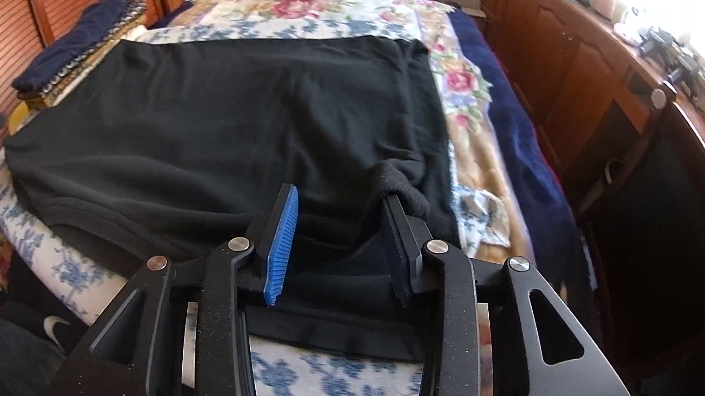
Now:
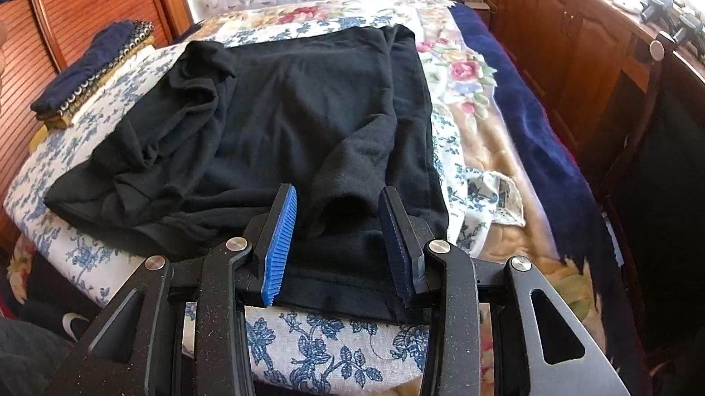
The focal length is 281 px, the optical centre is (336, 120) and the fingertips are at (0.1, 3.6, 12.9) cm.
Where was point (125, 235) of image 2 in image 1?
[116, 256]
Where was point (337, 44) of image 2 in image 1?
[349, 53]
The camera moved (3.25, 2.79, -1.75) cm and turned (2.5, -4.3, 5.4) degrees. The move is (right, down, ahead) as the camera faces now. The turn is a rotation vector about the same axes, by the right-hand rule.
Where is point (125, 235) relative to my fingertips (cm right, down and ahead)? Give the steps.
Same point in image 1: (116, 256)
Lens distortion: too large to triangulate
Depth by eye ≈ 15.8 cm
Right of the camera ≈ -16.4 cm
Down from the camera ≈ 9.0 cm
Offset = (right, down, depth) - fingertips = (-16.4, 9.0, 15.8) - (0.1, 3.6, 12.9) = (-16.5, 5.4, 2.9) cm
Is that point where the fingertips would close? no
